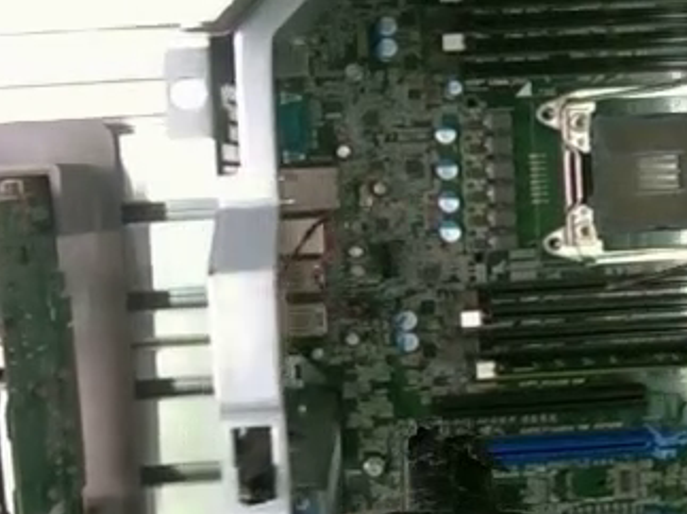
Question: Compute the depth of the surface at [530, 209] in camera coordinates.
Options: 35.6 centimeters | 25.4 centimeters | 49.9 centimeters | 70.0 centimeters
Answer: 35.6 centimeters

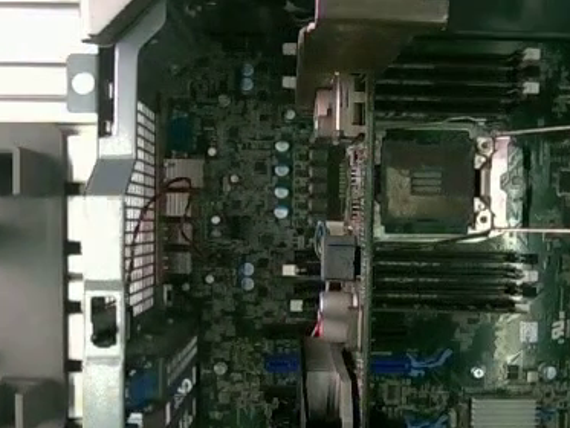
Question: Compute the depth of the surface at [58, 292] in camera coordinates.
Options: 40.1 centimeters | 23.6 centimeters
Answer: 40.1 centimeters

